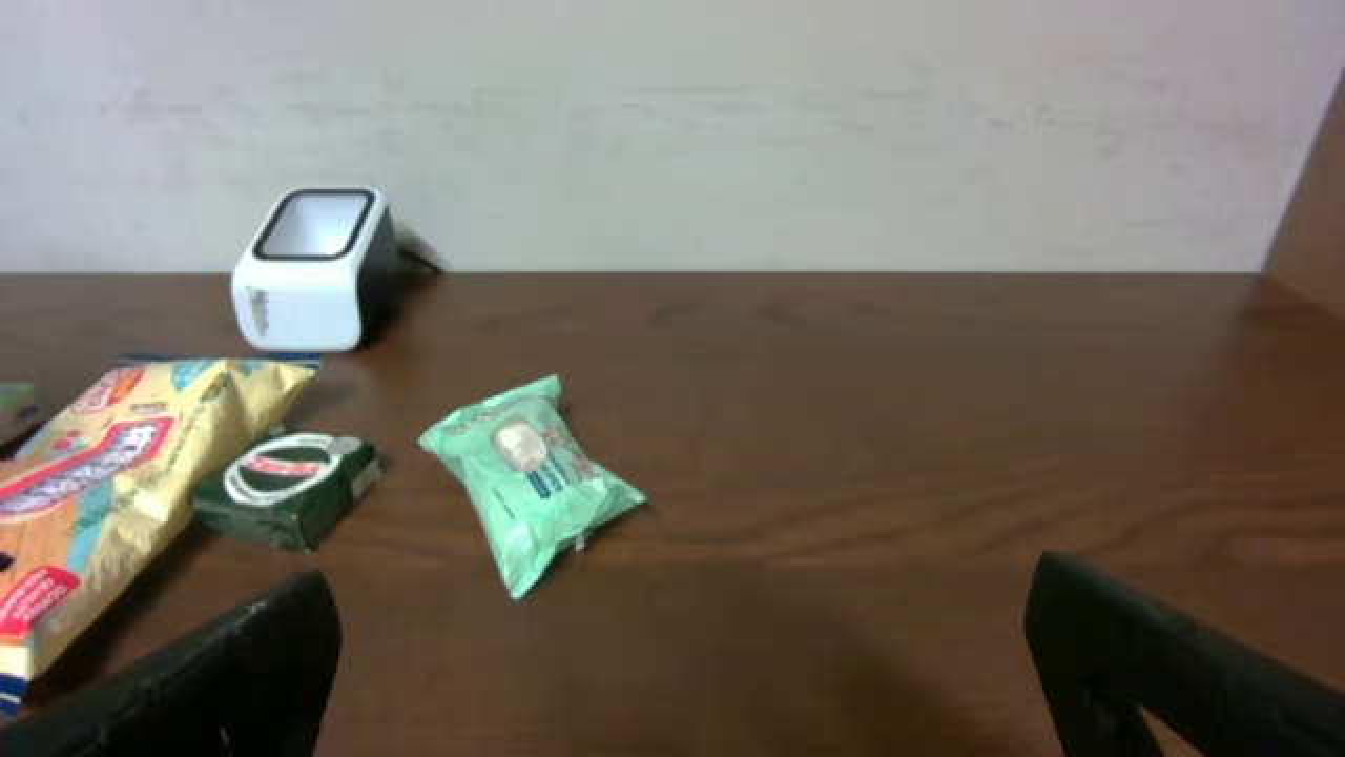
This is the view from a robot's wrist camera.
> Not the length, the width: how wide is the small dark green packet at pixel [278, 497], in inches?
Looks like 2.8 inches.
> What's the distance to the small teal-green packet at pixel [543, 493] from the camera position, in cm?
Approximately 31.8 centimeters.
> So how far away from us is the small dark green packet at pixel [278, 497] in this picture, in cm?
Roughly 32.5 centimeters.
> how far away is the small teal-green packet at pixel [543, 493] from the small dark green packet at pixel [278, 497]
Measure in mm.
My estimate is 129 millimeters.
